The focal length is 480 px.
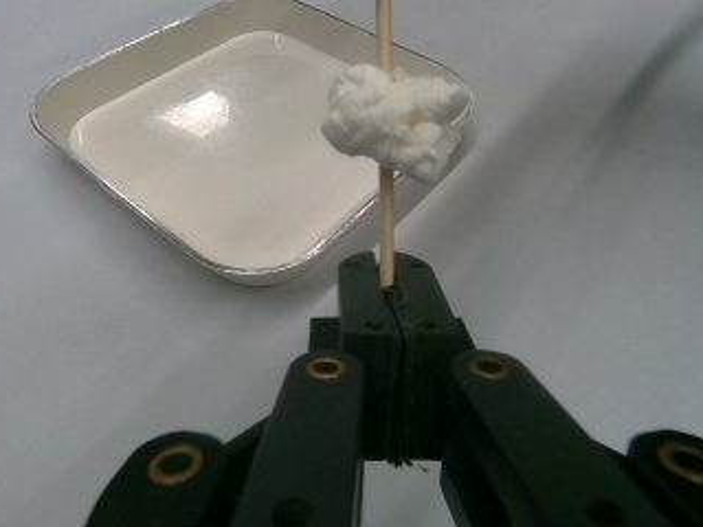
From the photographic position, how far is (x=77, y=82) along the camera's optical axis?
208 mm

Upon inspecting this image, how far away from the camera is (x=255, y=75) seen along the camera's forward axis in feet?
0.791

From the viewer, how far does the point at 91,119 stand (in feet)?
0.701

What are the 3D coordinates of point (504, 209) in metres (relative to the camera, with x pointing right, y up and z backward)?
(0.063, 0.022, -0.199)

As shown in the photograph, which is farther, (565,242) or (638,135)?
(638,135)

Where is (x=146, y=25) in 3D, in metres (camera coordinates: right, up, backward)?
(-0.119, 0.138, -0.270)

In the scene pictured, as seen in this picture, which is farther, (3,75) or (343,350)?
(3,75)

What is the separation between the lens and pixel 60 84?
20.2cm

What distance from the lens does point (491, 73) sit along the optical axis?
0.260 m

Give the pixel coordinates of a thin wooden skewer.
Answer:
(387, 209)

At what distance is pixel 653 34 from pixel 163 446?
352 mm

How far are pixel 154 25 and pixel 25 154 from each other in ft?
0.385

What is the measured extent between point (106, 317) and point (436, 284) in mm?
119

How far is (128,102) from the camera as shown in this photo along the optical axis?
22.3cm

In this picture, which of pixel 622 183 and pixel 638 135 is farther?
pixel 638 135

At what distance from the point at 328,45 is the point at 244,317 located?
0.165 meters

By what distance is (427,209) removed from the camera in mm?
197

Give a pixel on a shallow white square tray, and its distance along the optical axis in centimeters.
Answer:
[198,143], 20.9 centimeters

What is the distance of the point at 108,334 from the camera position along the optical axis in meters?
0.154
